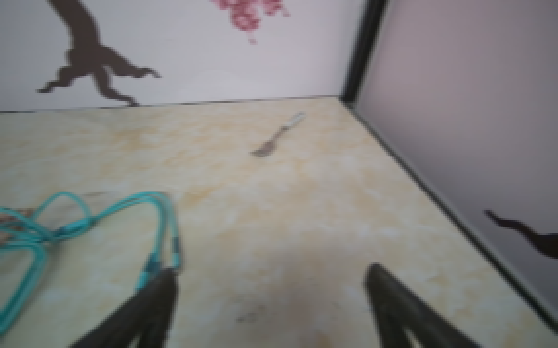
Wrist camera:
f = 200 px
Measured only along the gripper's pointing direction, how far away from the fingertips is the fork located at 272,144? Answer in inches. 10.5
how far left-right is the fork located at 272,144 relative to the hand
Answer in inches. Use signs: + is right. 0.2
